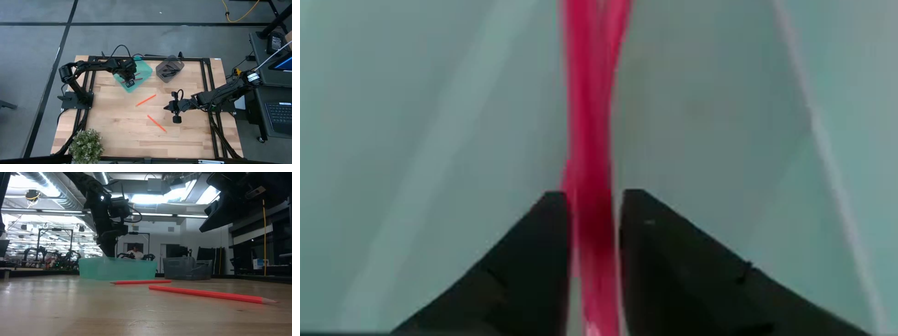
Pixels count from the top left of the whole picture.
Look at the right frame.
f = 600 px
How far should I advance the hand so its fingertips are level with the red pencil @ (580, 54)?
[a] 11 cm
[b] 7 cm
b
